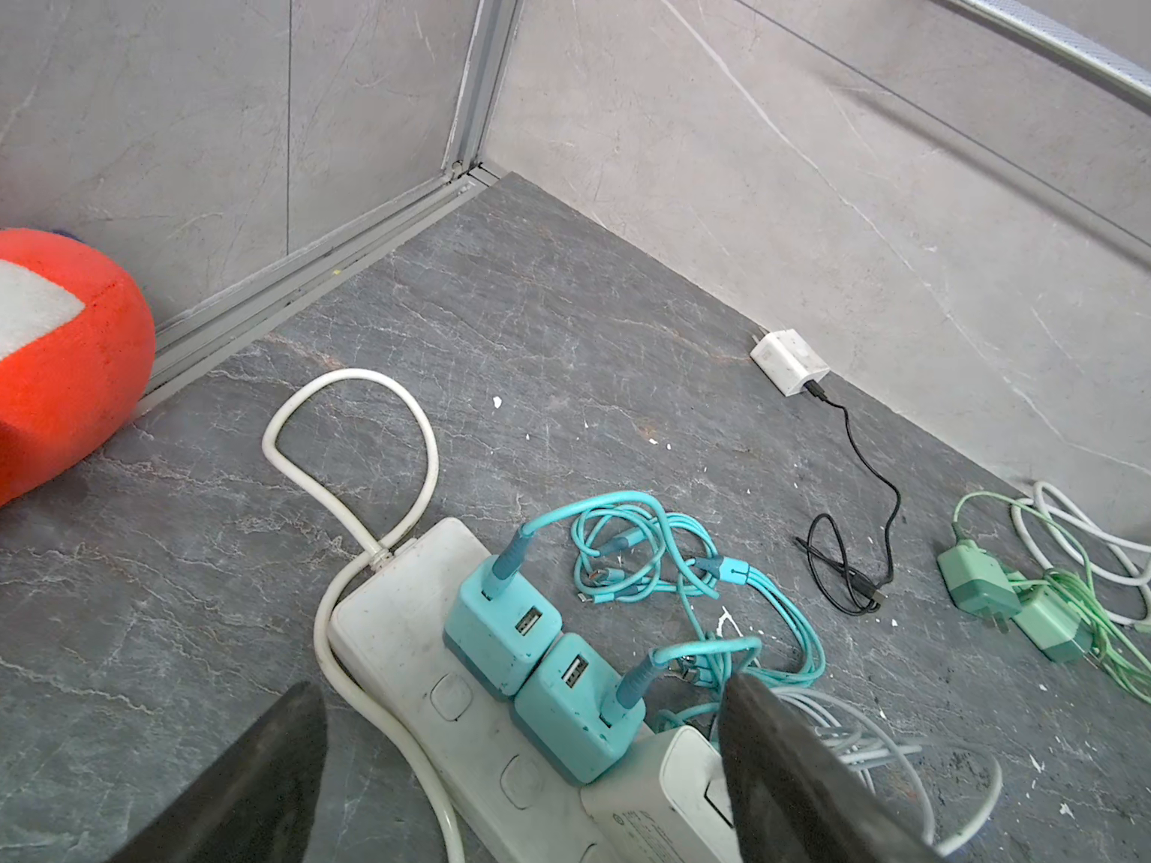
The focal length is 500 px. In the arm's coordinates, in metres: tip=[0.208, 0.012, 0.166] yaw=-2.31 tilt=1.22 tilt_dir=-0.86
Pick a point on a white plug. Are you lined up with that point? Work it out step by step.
White plug: at (659, 807)
Spot straight below the gripper: (389, 826)
Offset right in the image ~ 0.077 m
Offset up in the image ~ -0.001 m
Image right, in the arm's axes = (cos(yaw), sin(yaw)) = (cos(-2.31), sin(-2.31)) = (-0.674, -0.739)
Image up, in the arm's axes = (-sin(yaw), cos(yaw)) = (0.739, -0.674)
Move = offset right * image right + offset up * image up = 0.077 * (-0.674, -0.739) + (-0.001) * (0.739, -0.674) = (-0.053, -0.056) m
New position = tip + move = (0.208, 0.012) + (-0.053, -0.056) = (0.155, -0.044) m
Length of the move = sqrt((-0.053)**2 + (-0.056)**2) = 0.077 m
Lined up (within 0.02 m)? 0.077 >= 0.02, so no
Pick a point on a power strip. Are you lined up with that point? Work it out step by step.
Power strip: at (399, 615)
Spot straight below the gripper: (389, 826)
Offset right in the image ~ -0.012 m
Offset up in the image ~ 0.068 m
Image right, in the arm's axes = (cos(yaw), sin(yaw)) = (cos(-2.31), sin(-2.31)) = (-0.674, -0.739)
Image up, in the arm's axes = (-sin(yaw), cos(yaw)) = (0.739, -0.674)
Move = offset right * image right + offset up * image up = -0.012 * (-0.674, -0.739) + 0.068 * (0.739, -0.674) = (0.058, -0.037) m
New position = tip + move = (0.208, 0.012) + (0.058, -0.037) = (0.266, -0.025) m
Length of the move = sqrt(0.058**2 + (-0.037)**2) = 0.069 m
Lined up (within 0.02 m)? 0.069 >= 0.02, so no
